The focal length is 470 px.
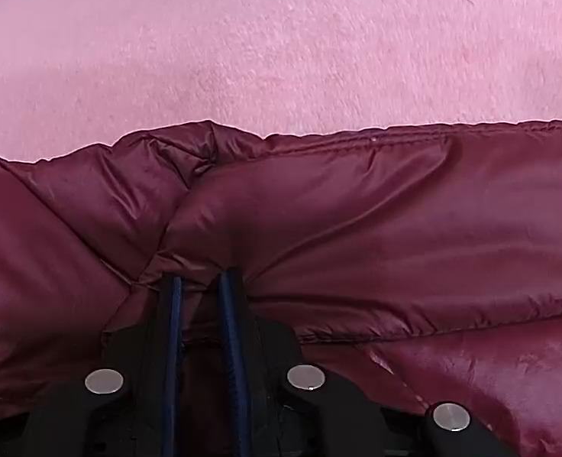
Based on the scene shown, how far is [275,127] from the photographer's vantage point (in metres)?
0.133

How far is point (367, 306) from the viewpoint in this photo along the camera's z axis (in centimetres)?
10.7

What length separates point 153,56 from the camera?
148 mm

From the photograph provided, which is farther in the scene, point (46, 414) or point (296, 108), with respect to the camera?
point (296, 108)

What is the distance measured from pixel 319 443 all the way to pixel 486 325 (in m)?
0.057

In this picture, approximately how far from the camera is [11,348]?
97mm

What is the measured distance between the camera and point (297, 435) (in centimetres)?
7.4

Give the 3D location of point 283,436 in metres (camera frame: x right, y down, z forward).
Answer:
(0.002, 0.035, 0.073)

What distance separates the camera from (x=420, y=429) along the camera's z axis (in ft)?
0.252

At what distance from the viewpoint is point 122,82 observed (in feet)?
0.472

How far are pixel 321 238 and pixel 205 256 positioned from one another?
0.093ft

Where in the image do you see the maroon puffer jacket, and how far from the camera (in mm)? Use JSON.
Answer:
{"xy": [460, 216], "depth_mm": 110}

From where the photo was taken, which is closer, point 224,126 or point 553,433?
point 553,433

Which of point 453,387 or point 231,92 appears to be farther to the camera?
point 231,92

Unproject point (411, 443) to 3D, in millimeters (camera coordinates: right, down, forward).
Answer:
(24, 38, 76)

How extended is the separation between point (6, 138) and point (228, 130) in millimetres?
77

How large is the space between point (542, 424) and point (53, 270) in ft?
0.415

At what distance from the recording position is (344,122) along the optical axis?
0.133 metres
